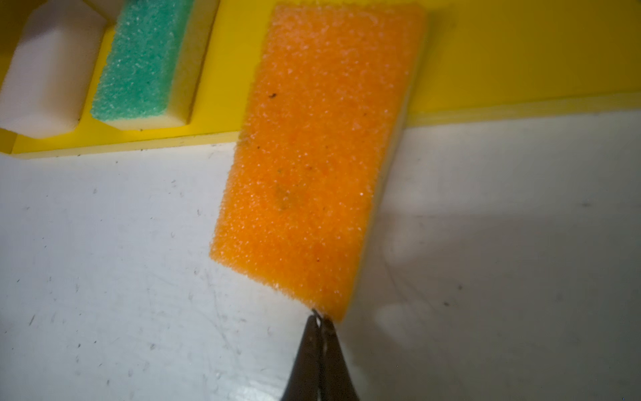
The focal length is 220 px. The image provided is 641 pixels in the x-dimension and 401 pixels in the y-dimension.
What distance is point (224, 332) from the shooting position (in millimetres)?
123

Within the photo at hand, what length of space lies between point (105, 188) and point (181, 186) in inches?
3.34

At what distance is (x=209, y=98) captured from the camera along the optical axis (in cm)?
14.6

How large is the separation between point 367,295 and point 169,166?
0.520 feet

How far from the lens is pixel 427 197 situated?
103 mm

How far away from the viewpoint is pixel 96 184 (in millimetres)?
190

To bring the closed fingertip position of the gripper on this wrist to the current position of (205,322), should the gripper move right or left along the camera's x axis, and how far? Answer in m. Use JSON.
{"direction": "left", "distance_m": 0.064}

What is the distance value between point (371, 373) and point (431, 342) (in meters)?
0.03

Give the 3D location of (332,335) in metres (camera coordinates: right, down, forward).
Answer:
(0.004, 0.046, 0.080)

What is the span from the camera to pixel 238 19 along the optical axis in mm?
151

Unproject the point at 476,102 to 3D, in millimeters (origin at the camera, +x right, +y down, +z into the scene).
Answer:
(65, -37, 93)

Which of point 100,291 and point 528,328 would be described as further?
point 100,291

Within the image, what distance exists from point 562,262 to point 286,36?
142mm

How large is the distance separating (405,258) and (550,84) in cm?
8.4

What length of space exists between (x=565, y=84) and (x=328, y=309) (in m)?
0.12

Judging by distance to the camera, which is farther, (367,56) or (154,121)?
(154,121)

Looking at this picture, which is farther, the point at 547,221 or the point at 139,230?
the point at 139,230

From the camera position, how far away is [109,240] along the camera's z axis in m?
0.17

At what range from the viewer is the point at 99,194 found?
7.29 inches

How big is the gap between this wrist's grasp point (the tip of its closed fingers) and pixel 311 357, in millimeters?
24

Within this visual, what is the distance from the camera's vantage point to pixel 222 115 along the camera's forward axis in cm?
13.9

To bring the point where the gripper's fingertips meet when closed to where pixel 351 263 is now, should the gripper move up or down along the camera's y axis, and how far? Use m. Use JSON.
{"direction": "up", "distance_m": 0.026}

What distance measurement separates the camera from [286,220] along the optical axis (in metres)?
0.10

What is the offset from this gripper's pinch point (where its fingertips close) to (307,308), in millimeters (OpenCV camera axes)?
(-5, 1, 17)

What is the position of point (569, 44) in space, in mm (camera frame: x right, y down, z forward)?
(96, -55, 86)
